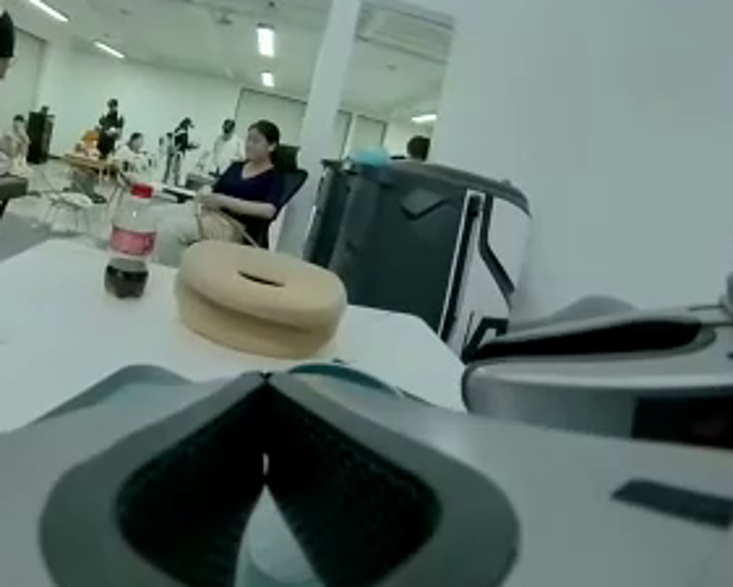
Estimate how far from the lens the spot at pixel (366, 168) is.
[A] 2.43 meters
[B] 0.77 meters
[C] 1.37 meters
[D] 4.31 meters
[C] 1.37 meters
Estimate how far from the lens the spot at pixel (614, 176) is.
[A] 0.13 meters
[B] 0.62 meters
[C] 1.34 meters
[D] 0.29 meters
[C] 1.34 meters
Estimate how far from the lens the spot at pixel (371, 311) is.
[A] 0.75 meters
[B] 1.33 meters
[A] 0.75 meters
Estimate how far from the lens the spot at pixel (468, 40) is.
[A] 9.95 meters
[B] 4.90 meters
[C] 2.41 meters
[C] 2.41 meters
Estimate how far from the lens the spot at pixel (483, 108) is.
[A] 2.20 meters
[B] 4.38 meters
[A] 2.20 meters
